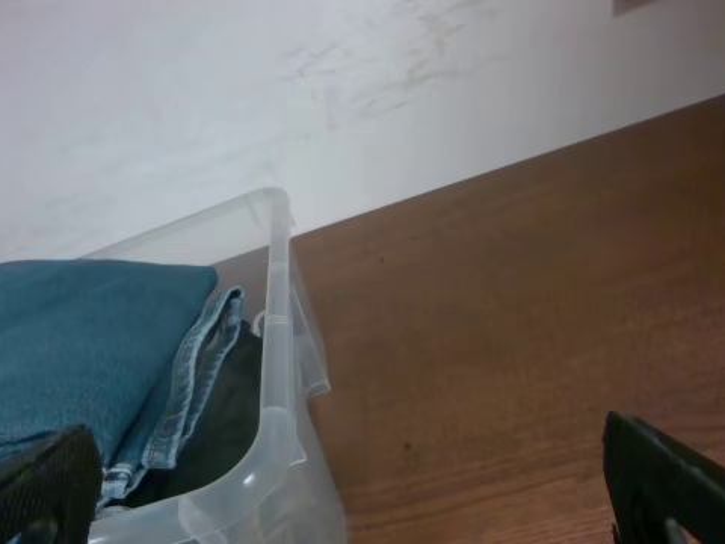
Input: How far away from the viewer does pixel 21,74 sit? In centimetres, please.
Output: 51.3
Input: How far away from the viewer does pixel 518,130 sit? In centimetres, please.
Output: 59.7
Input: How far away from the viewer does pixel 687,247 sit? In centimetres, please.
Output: 38.6
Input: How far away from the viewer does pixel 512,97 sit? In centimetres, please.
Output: 57.8
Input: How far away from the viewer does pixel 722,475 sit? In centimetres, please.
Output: 6.9
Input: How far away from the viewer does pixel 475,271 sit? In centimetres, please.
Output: 44.4
